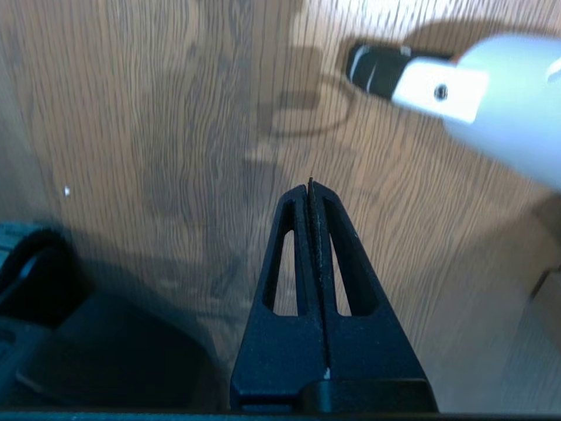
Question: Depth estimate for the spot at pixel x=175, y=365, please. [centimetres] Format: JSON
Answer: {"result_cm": 43.8}

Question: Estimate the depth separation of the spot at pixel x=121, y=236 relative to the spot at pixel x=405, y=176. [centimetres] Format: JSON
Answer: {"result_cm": 7.3}

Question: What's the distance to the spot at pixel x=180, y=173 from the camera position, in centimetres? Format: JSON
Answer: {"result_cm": 42.0}

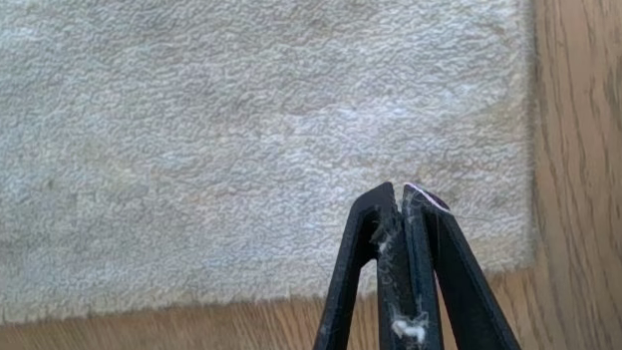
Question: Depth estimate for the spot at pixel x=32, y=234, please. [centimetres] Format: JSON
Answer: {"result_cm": 50.2}

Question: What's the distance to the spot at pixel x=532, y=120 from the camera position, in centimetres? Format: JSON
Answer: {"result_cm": 42.1}

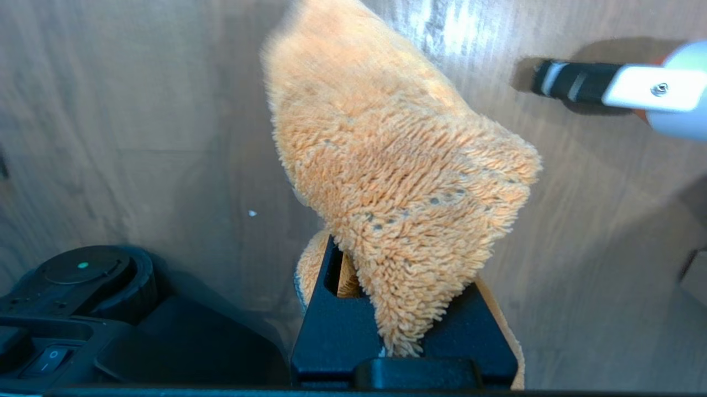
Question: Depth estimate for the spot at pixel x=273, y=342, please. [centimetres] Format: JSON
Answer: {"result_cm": 54.3}

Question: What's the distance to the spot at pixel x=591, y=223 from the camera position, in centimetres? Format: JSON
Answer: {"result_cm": 45.2}

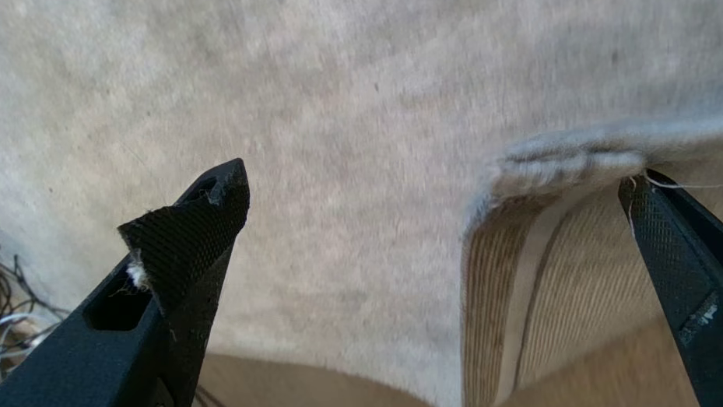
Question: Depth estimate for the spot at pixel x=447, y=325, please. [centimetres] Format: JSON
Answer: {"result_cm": 47.3}

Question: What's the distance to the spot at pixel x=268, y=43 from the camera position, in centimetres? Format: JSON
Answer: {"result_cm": 40.9}

